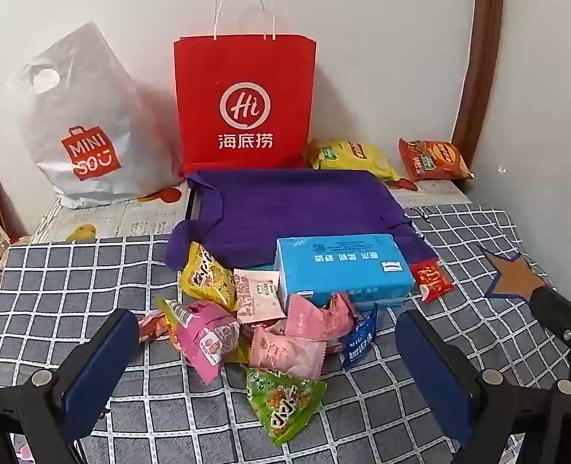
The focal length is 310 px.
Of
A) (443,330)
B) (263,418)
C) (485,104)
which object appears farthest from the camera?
(485,104)

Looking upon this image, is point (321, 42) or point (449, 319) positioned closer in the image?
point (449, 319)

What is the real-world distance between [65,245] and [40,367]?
0.20 meters

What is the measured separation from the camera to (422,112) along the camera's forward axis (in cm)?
68.4

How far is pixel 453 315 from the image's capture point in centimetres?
36.6

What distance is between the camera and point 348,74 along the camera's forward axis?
600 millimetres

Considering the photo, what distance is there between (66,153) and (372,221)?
1.754 ft

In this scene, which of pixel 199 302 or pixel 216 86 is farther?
pixel 216 86

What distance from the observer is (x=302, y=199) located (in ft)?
1.78

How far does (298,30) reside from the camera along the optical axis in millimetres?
523

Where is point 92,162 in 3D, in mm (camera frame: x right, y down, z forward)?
(-323, -116, 435)

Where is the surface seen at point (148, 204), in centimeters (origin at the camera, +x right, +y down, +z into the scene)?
(-24.1, -4.8, 50.6)

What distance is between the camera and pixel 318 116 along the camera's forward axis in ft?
2.12

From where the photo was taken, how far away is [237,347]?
28.9 centimetres

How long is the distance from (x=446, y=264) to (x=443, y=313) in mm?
94

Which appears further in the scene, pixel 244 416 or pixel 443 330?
pixel 443 330

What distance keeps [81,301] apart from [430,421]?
1.441ft

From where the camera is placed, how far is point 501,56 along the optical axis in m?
0.53

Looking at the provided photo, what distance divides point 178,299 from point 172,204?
0.21m

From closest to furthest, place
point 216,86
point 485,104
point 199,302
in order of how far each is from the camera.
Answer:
point 199,302 < point 216,86 < point 485,104

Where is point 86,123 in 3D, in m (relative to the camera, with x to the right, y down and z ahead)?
(-0.308, -0.167, 0.384)

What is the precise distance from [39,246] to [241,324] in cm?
34.5

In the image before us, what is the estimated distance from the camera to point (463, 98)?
666 mm
